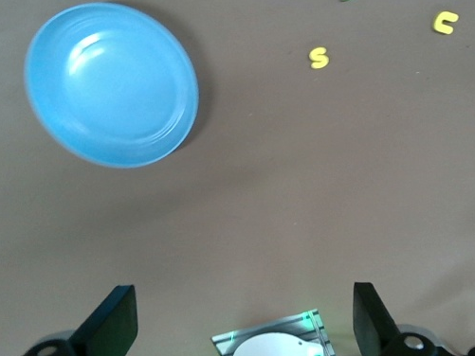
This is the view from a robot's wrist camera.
Input: Give the up/down error between the gripper's forward axis and the blue plate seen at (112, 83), measured in the wrist camera view.
Options: down by 12 centimeters | up by 12 centimeters
Output: up by 12 centimeters
Input: Side offset from my fingertips to the blue plate?
Options: left by 18 centimeters | right by 18 centimeters
Output: left by 18 centimeters
Input: Along the approach axis only, how far from the fingertips to the blue plate?
Options: 30 centimeters | 18 centimeters
Output: 30 centimeters
